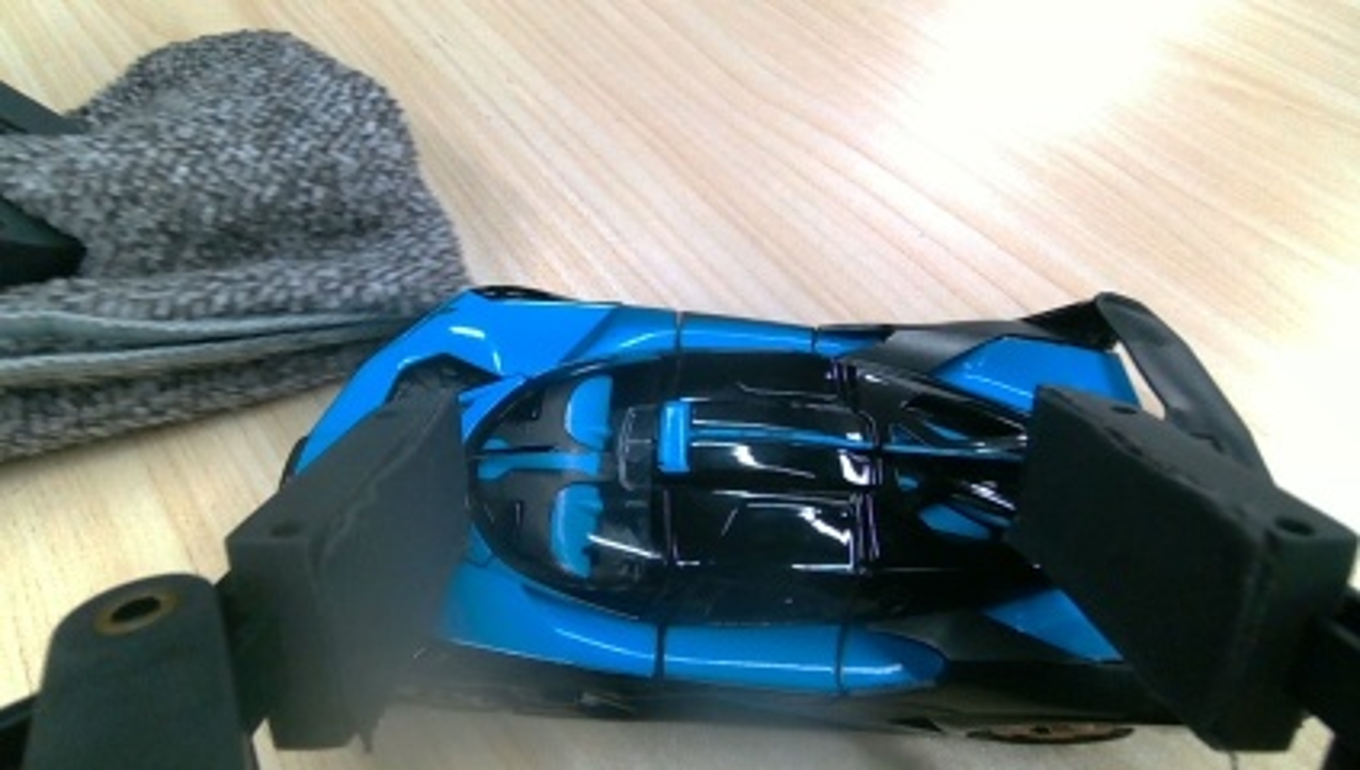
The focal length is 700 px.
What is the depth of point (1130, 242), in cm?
17.7
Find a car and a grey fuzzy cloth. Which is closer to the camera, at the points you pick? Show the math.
Car: at (748, 479), depth ≈ 9.7 cm
Grey fuzzy cloth: at (242, 200), depth ≈ 12.0 cm
Depths: 9.7 < 12.0
Closer to the camera: car
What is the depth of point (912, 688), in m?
0.092
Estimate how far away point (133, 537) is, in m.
0.120
